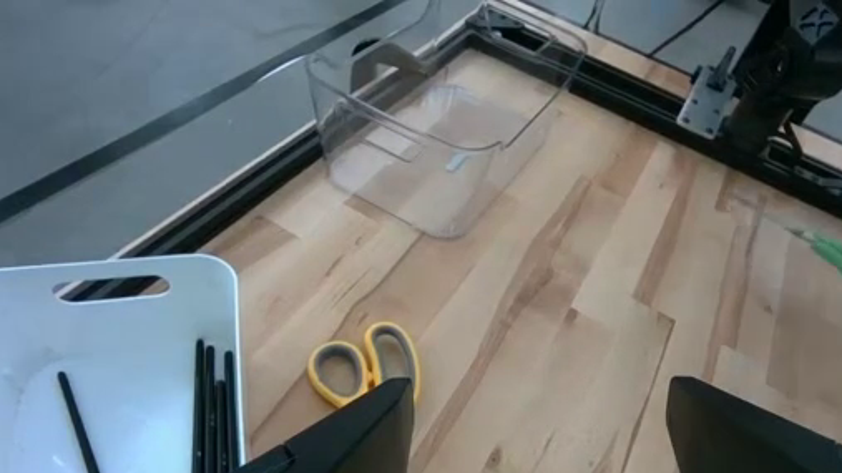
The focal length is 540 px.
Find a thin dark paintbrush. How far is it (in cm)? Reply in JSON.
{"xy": [62, 375], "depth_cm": 33.1}
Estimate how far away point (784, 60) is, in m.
0.551
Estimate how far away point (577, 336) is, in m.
0.442
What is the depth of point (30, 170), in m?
1.493
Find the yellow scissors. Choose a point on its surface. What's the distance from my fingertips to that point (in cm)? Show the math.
Where the fingertips would meet: at (546, 398), depth ≈ 11.0 cm
Yellow scissors: at (386, 341), depth ≈ 39.8 cm
Forward = object depth - fingertip depth = 39.8 - 11.0 = 28.8 cm
Right of the fingertips ≈ -9.1 cm
Down from the fingertips ≈ 0.8 cm
Total distance = √(forward² + right² + down²) = √(28.8² + (-9.1)² + 0.8²) = 30.2 cm
